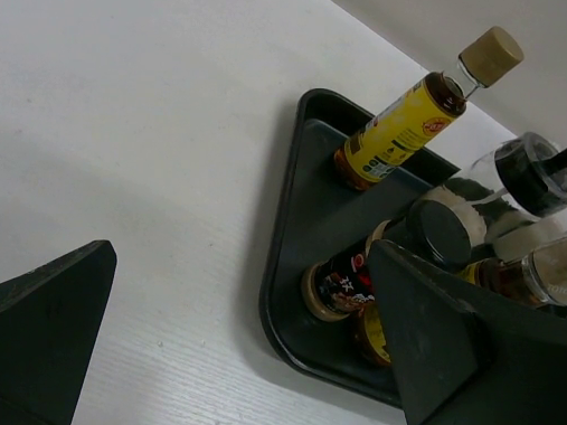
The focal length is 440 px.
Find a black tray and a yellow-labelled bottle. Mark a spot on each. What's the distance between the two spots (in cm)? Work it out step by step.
Black tray: at (322, 215), depth ≈ 33.8 cm
Yellow-labelled bottle: at (434, 103), depth ≈ 29.2 cm
Offset across the image ≈ 10.3 cm
Depth offset = 33.8 - 29.2 = 4.6 cm
Total distance = sqrt(offset across the image^2 + depth offset^2) = sqrt(10.3^2 + 4.6^2) = 11.3 cm
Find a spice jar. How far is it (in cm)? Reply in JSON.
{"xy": [337, 287], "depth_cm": 26.6}
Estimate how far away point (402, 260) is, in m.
0.120
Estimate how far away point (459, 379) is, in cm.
8.4
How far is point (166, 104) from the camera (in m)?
0.313
